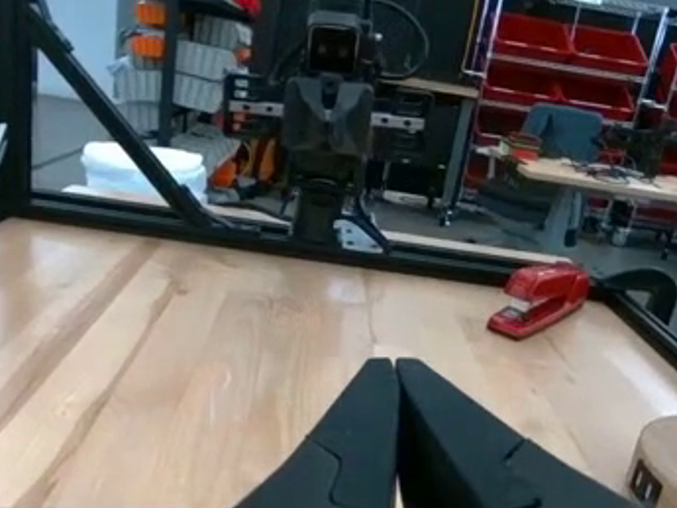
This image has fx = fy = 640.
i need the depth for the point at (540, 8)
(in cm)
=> roughly 397.1 cm
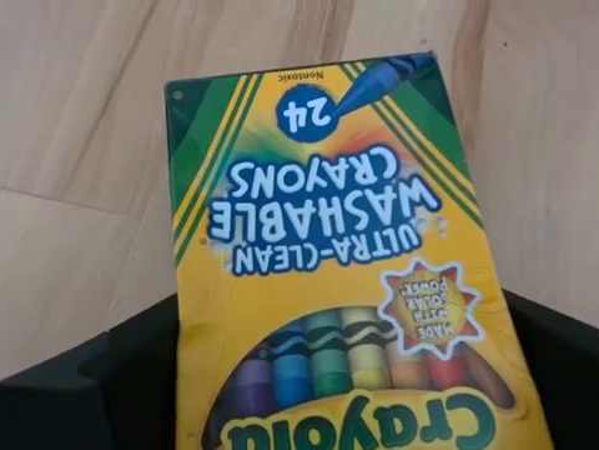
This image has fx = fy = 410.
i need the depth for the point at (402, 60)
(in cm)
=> roughly 10.4 cm
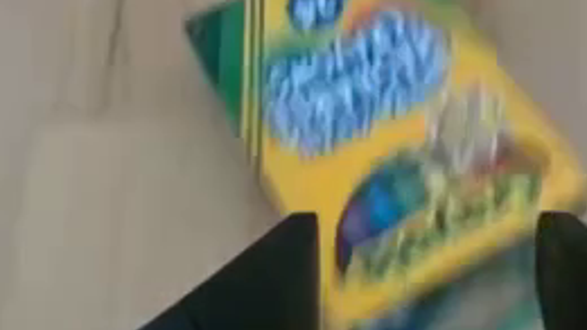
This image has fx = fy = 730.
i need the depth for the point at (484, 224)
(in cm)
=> roughly 17.6 cm
